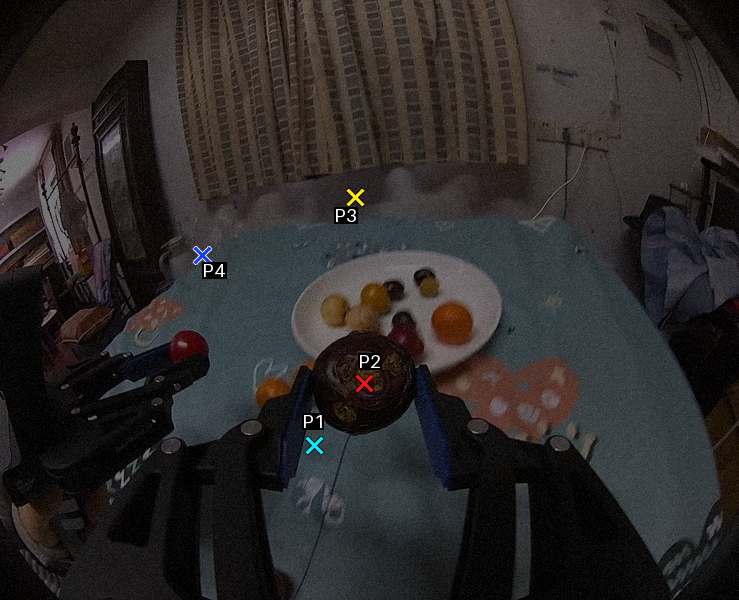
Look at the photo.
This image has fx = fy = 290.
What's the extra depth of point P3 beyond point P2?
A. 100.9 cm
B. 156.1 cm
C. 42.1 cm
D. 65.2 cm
A

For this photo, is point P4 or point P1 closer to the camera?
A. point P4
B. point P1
B

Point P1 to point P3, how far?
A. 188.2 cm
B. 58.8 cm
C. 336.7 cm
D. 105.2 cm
D

